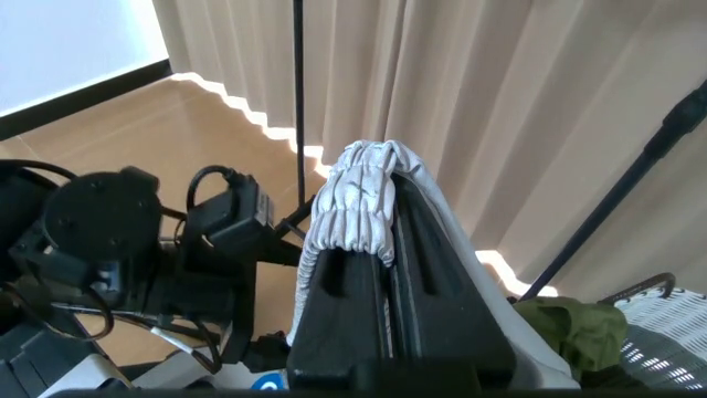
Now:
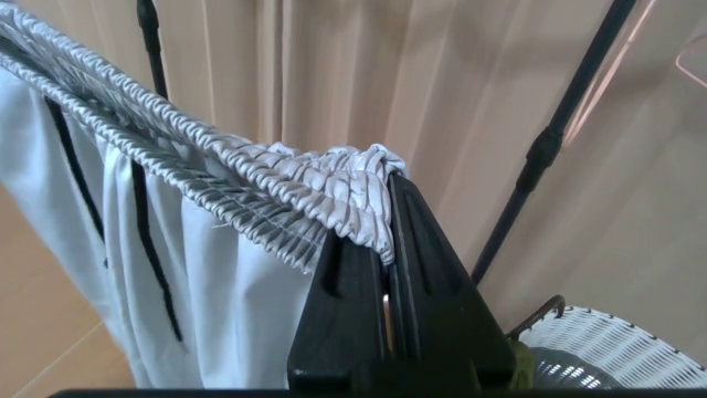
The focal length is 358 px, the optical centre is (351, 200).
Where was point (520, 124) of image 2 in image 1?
[660, 90]
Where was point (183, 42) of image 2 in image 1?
out of view
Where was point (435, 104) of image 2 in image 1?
[562, 63]
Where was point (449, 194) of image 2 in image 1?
[559, 159]
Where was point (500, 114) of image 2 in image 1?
[637, 77]
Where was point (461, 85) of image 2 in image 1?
[595, 44]
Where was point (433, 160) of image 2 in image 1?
[548, 123]
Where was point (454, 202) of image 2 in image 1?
[563, 169]
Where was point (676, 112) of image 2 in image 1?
out of view
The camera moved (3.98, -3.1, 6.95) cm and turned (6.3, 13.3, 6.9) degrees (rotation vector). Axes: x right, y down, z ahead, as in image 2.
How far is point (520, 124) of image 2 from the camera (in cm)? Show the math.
Match in image 1: (660, 90)
Lens distortion: small
Corrected for the turn = (660, 90) rotated by (-6.3, -13.3, -6.9) degrees = (521, 119)
Shift in y = 119 - 124 = -5 px, too small to triangulate
Depth by eye: about 74.0 cm
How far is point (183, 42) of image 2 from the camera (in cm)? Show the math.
Match in image 1: out of view, so can't triangulate
Depth by eye: about 87.6 cm
